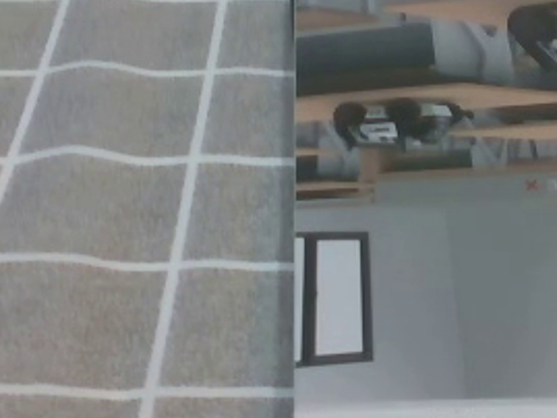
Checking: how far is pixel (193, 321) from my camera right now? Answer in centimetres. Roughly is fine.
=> 30 centimetres or so.
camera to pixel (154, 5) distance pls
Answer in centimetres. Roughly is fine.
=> Roughly 40 centimetres.
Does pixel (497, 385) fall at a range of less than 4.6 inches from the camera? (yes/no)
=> No.
